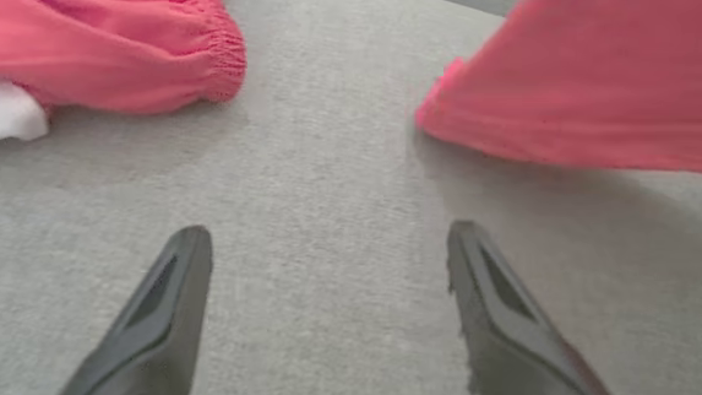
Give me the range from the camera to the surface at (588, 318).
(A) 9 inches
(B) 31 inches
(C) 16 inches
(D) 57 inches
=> A
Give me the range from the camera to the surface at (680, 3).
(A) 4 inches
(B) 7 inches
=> B
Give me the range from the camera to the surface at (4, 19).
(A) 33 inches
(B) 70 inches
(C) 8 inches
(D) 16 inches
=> C
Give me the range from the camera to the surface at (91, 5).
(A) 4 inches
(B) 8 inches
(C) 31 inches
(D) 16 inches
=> B
